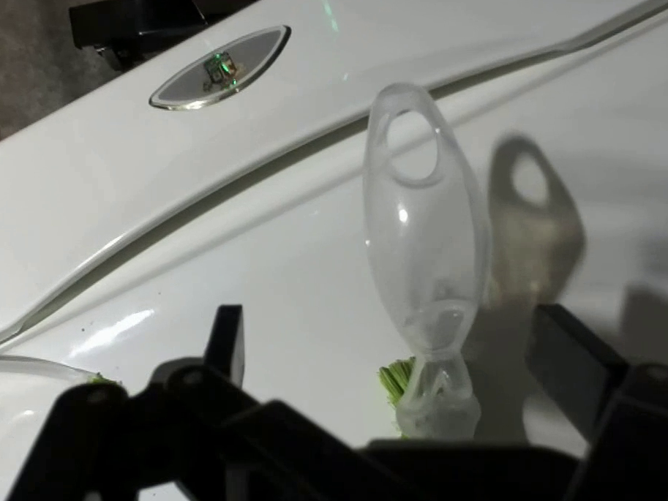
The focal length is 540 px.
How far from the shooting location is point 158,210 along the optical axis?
30.3 cm

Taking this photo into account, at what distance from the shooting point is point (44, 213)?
0.317 m

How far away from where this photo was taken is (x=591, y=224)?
29.3cm

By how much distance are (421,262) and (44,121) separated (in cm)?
28.2

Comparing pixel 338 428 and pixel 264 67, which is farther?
pixel 264 67

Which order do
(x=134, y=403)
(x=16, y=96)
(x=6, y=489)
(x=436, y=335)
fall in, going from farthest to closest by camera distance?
(x=16, y=96), (x=6, y=489), (x=436, y=335), (x=134, y=403)

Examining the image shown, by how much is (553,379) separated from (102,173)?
0.275 metres

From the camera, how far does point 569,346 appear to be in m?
0.143

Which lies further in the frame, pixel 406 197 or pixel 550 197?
pixel 550 197

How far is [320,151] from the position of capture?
30.7 centimetres

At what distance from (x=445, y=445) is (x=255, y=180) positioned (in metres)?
0.233

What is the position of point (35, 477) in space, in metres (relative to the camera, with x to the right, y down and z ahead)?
(-0.048, 0.036, 0.082)

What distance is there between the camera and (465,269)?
19.4 centimetres

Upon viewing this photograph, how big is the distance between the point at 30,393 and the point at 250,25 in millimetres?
255

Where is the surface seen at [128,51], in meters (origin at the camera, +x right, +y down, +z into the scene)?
(-0.439, -0.425, 1.118)

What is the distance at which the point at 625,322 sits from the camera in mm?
293

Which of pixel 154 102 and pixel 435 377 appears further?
pixel 154 102

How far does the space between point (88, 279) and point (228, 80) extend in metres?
0.145

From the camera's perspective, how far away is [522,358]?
295 mm

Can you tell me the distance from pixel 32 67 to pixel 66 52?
87mm

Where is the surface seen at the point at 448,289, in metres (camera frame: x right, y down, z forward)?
(0.040, 0.014, 0.196)

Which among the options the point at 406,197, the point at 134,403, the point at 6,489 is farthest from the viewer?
the point at 6,489

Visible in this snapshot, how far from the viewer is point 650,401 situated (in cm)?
10.9
